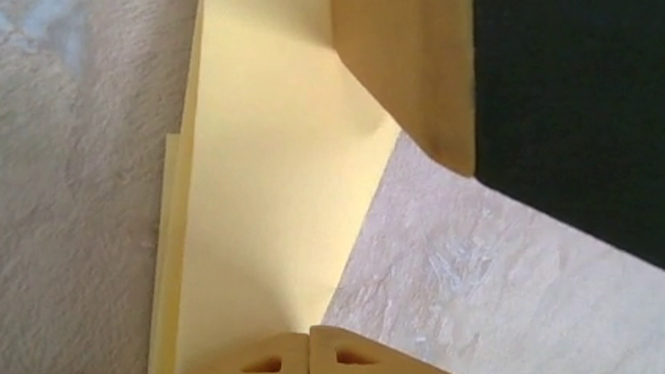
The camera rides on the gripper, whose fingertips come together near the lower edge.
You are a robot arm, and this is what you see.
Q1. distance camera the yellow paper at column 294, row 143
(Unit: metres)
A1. 0.101 m

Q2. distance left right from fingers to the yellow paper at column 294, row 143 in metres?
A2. 0.002 m to the left

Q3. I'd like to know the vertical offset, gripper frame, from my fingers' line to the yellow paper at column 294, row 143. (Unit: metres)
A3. 0.026 m up

